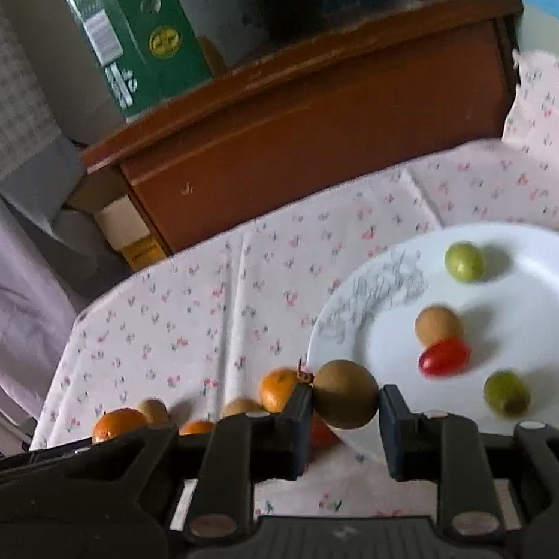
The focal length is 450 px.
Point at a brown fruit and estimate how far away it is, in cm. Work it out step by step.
Pixel: (344, 388)
Edges: (345, 360), (345, 428)
Apparent size = 428 − 360 = 68 px
Real size ≈ 2.2 cm
Depth = focal length × real size ÷ apparent size = 450 × 2.2 ÷ 68 = 14.6 cm
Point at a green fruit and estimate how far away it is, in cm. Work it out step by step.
Pixel: (464, 258)
Edges: (462, 241), (466, 282)
Apparent size = √((466 − 462)² + (282 − 241)²) = 41 px
Real size ≈ 2.9 cm
Depth = focal length × real size ÷ apparent size = 450 × 2.9 ÷ 41 = 31.8 cm
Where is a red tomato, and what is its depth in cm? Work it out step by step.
Pixel: (447, 356)
Edges: (419, 368), (469, 349)
Apparent size = √((469 − 419)² + (368 − 349)²) = 53 px
Real size ≈ 3.2 cm
Depth = focal length × real size ÷ apparent size = 450 × 3.2 ÷ 53 = 27.2 cm
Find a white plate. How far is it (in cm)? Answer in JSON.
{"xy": [547, 315], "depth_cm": 26.3}
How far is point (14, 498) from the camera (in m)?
0.052
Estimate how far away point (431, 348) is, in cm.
25.7
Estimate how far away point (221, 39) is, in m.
0.422
